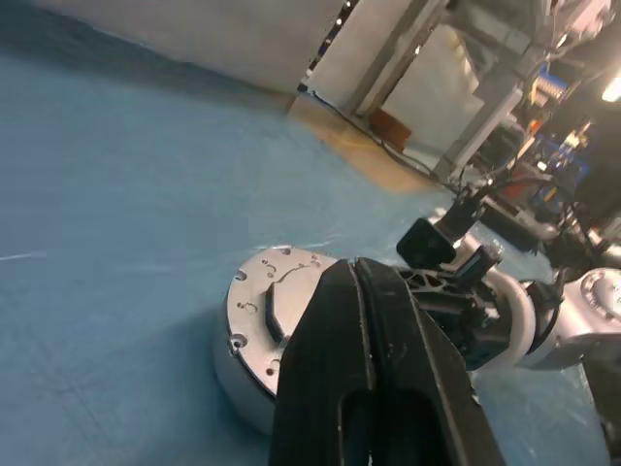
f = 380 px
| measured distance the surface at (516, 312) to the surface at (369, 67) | 94 cm |
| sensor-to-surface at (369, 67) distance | 102 cm |
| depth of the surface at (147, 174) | 28 cm |
